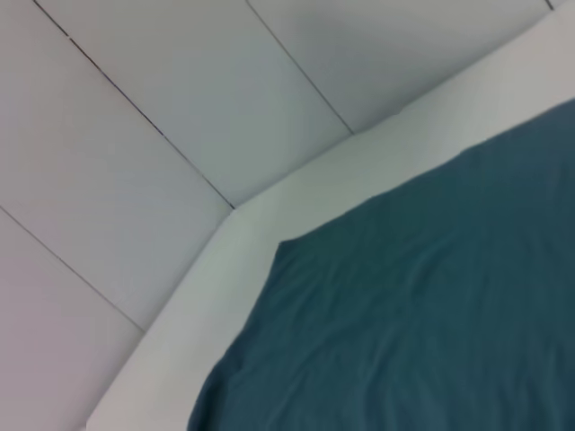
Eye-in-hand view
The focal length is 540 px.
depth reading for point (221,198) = 129.1 cm
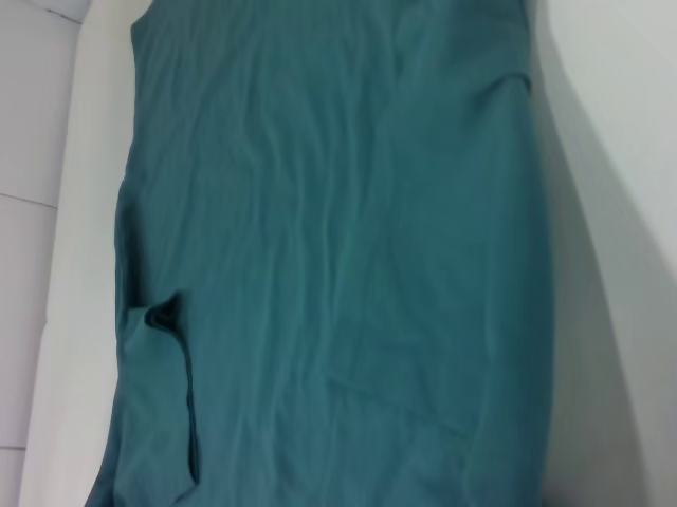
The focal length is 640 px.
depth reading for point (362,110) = 35.4 cm
